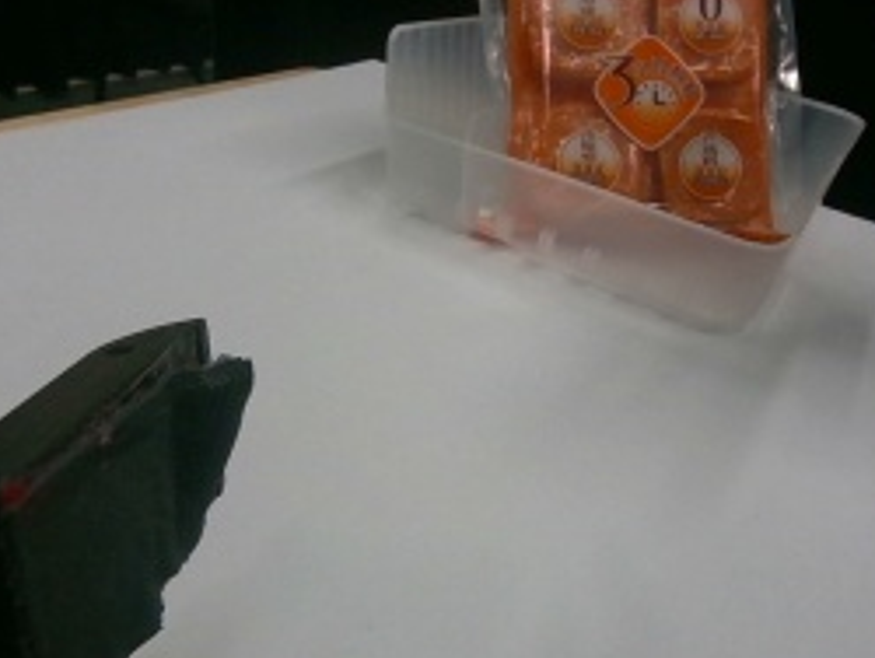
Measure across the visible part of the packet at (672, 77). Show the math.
True size ≈ 15.2 cm
Edges: (498, 77), (792, 77)
Size in pixels = 792 − 498 = 294 px
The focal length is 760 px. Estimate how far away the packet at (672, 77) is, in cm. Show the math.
Distance from the camera = focal length × true size / size in pixels = 760 × 15.2 / 294 = 39.3 cm
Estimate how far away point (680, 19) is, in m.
0.375
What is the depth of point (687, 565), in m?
0.237
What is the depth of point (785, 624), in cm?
22.4
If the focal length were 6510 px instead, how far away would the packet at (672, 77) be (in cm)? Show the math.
Distance from the camera = focal length × true size / size in pixels = 6510 × 15.2 / 294 = 336.6 cm
